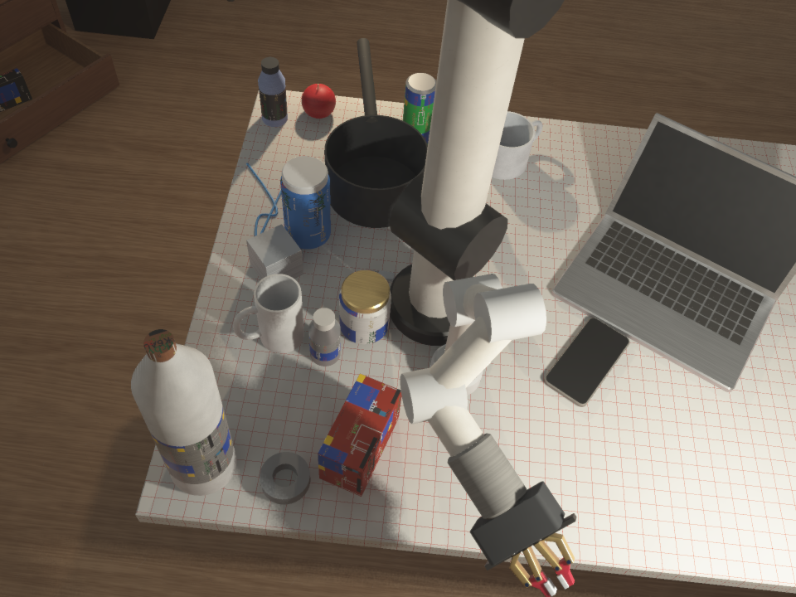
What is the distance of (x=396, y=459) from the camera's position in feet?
3.484

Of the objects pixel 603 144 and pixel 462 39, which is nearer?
pixel 462 39

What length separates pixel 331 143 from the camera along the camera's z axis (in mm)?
1289

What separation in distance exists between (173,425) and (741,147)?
1.156 metres

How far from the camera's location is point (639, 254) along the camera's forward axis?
1277mm

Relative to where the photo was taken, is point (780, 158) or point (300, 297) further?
point (780, 158)

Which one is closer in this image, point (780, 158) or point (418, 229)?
point (418, 229)

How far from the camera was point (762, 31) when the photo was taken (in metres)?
2.775

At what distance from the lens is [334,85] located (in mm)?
2475

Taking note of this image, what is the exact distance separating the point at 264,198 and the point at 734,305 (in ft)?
2.563

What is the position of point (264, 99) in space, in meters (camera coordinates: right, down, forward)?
(-0.233, -0.348, 1.366)

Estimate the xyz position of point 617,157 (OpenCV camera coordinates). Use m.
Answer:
(0.400, -0.256, 1.422)

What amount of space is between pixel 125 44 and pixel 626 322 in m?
2.007

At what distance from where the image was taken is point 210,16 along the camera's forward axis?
8.647 feet

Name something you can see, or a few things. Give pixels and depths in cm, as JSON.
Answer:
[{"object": "bottle", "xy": [272, 93], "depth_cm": 135.1}, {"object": "can", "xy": [419, 102], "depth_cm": 130.9}]

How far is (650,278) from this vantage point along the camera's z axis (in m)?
1.252

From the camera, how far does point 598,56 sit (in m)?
2.639

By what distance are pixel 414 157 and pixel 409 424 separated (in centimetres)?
48.3
